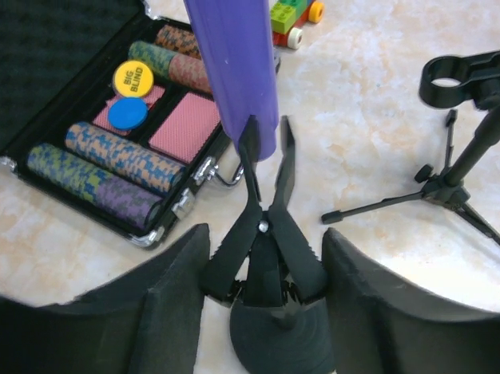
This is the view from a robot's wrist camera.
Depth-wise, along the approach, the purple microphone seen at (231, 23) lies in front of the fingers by 5.0 centimeters.
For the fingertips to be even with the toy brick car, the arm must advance 39.2 centimeters.
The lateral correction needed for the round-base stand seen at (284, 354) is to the right.
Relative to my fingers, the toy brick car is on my right.
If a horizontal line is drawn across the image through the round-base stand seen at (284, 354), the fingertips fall above it.
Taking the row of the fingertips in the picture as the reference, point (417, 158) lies above it.
